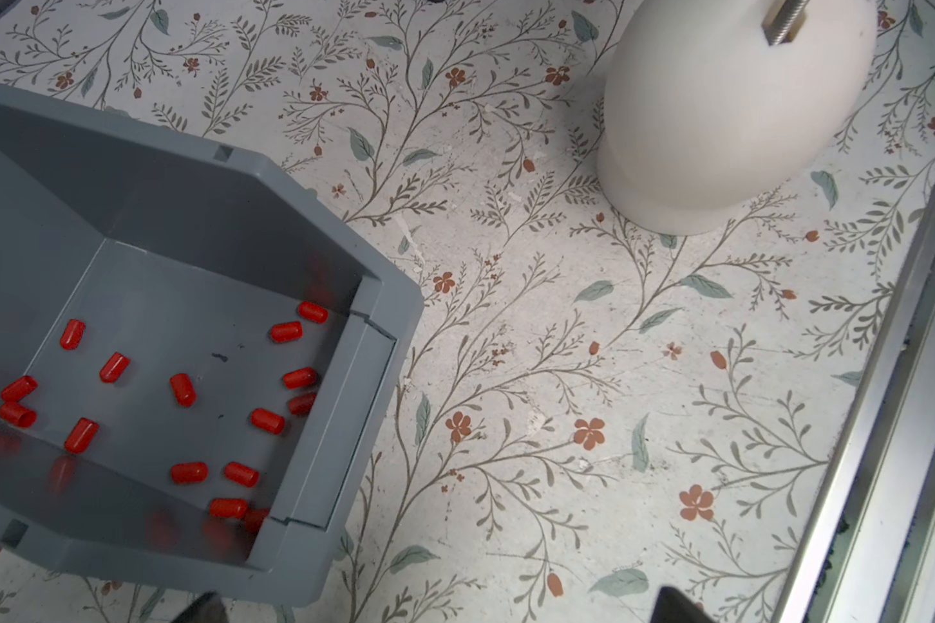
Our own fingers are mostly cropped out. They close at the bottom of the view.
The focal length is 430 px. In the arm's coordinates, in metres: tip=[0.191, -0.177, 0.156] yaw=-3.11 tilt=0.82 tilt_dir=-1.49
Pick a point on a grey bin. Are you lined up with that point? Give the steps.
Grey bin: at (8, 212)
Going straight down, the gripper lands at: (448, 569)
Offset right in the image ≈ -0.232 m
Offset up in the image ≈ 0.171 m
Image right, in the arm's axes = (cos(yaw), sin(yaw)) = (cos(-3.11), sin(-3.11)) = (-1.000, -0.032)
Image up, in the arm's axes = (-sin(yaw), cos(yaw)) = (0.032, -1.000)
Move = offset right × image right + offset up × image up = -0.232 × (-1.000, -0.032) + 0.171 × (0.032, -1.000) = (0.237, -0.164) m
Goal = tip + move = (0.191, -0.177) + (0.237, -0.164) = (0.428, -0.341) m
Distance to move = √(0.237² + (-0.164)²) = 0.288 m
Lined up (within 0.02 m)? 0.288 ≥ 0.02, so no
